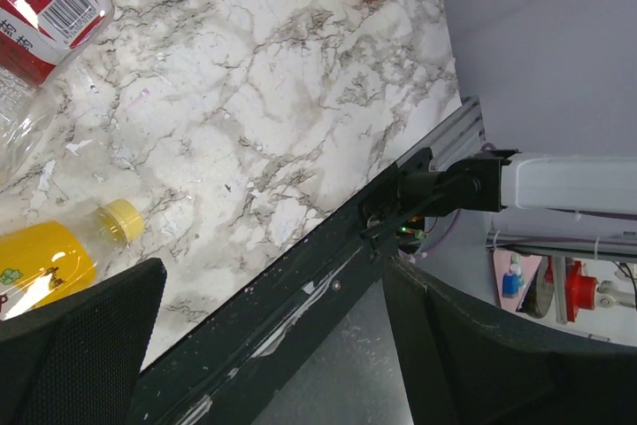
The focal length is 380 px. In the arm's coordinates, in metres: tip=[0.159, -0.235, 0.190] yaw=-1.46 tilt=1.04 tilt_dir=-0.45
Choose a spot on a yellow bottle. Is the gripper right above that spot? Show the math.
Yellow bottle: at (30, 267)
Going straight down, the gripper lands at: (128, 236)
Gap right in the picture ≈ -0.060 m
Gap up in the picture ≈ -0.011 m
Picture right, in the arm's axes = (cos(yaw), sin(yaw)) = (cos(-1.46), sin(-1.46)) = (0.111, -0.994)
Picture up, in the arm's axes = (-sin(yaw), cos(yaw)) = (0.994, 0.111)
Move = gap right × picture right + gap up × picture up = -0.060 × (0.111, -0.994) + (-0.011) × (0.994, 0.111) = (-0.018, 0.058) m
New position = tip + move = (0.159, -0.235) + (-0.018, 0.058) = (0.141, -0.177) m
Distance to move = √((-0.018)² + 0.058²) = 0.061 m
Lined up (within 0.02 m)? 0.061 ≥ 0.02, so no
